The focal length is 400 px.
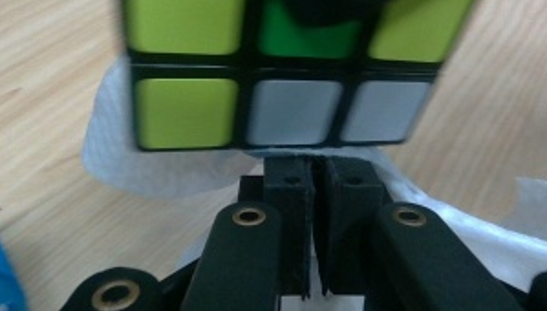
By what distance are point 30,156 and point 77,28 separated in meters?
0.102

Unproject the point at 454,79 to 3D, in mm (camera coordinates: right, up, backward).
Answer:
(108, 45, -236)

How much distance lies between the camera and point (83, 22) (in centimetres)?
25.3

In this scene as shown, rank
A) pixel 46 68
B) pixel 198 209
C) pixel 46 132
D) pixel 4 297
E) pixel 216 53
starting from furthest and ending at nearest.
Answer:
1. pixel 46 68
2. pixel 46 132
3. pixel 198 209
4. pixel 4 297
5. pixel 216 53

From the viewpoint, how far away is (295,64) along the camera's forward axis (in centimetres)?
6.4

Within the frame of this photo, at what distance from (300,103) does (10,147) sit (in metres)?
0.181

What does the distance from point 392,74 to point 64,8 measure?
0.266 m

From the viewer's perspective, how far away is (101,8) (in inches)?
10.39

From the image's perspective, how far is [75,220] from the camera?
17.0 cm

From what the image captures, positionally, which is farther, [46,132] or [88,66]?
[88,66]

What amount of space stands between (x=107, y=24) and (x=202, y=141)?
222 mm

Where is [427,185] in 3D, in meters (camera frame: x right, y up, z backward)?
(0.073, -0.014, -0.190)

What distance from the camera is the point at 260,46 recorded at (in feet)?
0.198

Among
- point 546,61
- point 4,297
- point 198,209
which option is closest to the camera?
point 4,297

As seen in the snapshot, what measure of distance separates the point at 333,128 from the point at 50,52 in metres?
0.223

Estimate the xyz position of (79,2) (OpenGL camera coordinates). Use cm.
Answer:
(-13.4, 10.5, -26.7)

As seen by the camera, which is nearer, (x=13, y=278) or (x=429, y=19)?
(x=429, y=19)

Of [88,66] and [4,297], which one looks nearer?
[4,297]

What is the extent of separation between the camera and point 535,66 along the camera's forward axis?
0.810ft

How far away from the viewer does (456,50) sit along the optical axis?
25.3cm

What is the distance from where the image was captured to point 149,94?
0.062 m

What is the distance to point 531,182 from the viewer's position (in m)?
0.191
